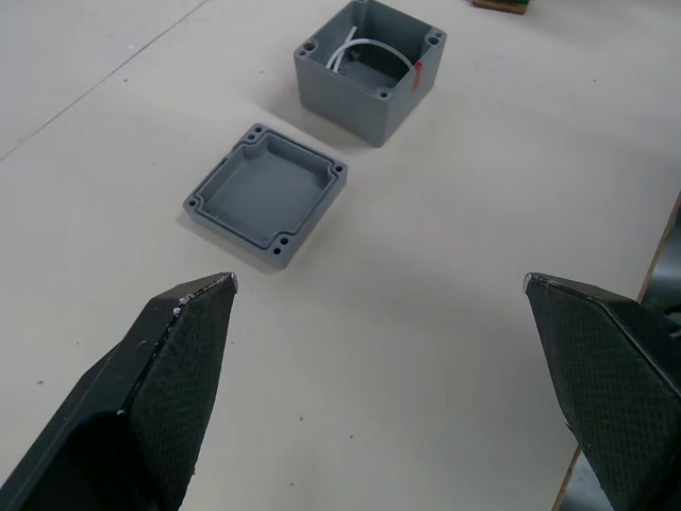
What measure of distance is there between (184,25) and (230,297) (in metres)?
0.34

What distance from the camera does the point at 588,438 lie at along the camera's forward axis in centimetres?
7.5

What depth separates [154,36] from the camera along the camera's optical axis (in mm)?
347

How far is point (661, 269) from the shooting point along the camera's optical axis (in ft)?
0.81

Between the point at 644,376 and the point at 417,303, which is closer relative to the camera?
the point at 644,376

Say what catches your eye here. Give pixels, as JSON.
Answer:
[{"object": "white wire", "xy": [367, 42]}]

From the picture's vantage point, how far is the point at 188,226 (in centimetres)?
26.2

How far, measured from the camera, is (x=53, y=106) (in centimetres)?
31.4

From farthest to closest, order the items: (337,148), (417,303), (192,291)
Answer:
1. (337,148)
2. (417,303)
3. (192,291)

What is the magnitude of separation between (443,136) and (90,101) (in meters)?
0.27

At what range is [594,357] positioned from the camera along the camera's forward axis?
0.07 metres

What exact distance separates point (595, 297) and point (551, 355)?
0.061 feet

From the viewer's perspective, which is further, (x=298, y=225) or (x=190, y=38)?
(x=190, y=38)

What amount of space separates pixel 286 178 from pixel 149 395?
0.741 ft

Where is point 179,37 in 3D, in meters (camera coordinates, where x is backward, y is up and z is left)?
(-0.345, 0.179, 0.134)

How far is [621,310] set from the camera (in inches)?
2.84

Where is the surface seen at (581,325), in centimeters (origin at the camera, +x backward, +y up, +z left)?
(-7.9, -1.4, -4.6)

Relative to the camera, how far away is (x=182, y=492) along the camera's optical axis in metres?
0.07
